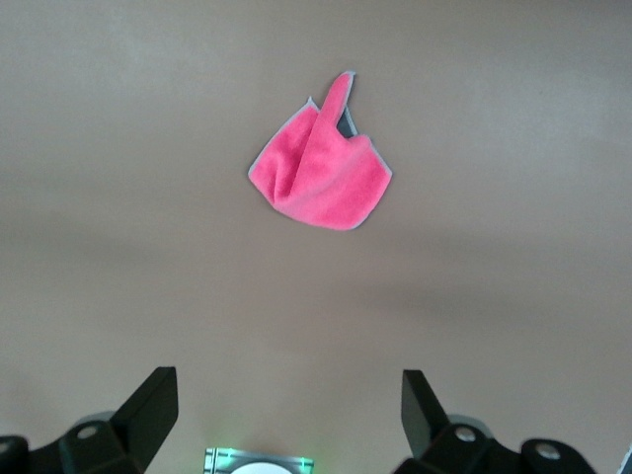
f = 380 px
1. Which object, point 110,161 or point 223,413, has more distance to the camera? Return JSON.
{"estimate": "point 223,413"}
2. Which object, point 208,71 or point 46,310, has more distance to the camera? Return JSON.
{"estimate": "point 46,310"}
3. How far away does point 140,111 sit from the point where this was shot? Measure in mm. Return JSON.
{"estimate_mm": 520}
